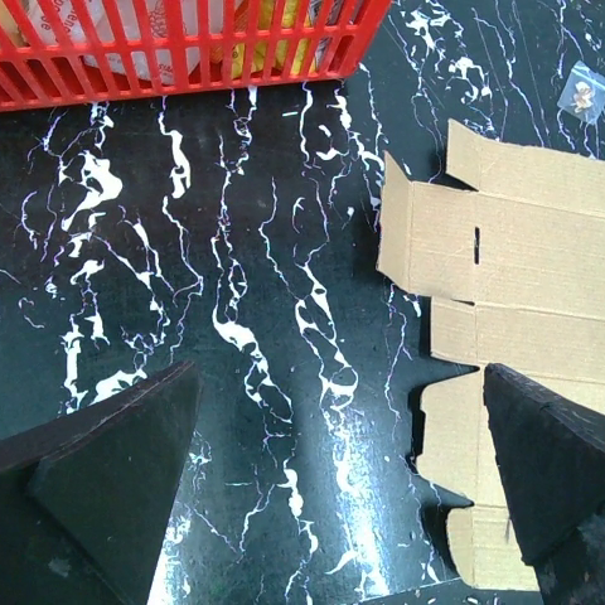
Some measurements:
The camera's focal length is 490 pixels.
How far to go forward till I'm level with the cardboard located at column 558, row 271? 18.8 cm along the approach axis.
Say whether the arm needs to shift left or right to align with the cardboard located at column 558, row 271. For the cardboard located at column 558, row 271, it's right.
